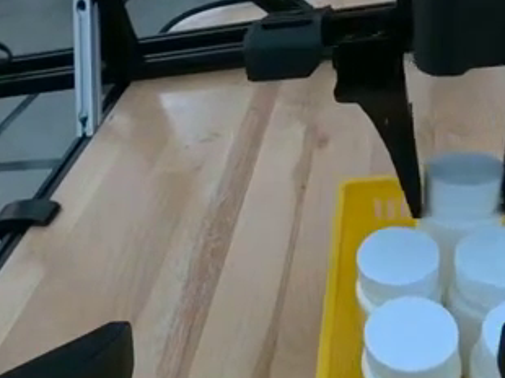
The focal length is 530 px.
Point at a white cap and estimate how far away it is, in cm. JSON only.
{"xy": [411, 333], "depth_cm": 20.3}
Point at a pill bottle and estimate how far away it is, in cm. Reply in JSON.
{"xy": [500, 256], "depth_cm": 22.0}
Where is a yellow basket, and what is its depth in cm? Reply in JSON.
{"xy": [370, 207], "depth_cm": 30.0}
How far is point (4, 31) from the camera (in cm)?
327.2
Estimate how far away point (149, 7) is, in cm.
304.1
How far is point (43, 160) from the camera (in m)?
2.189
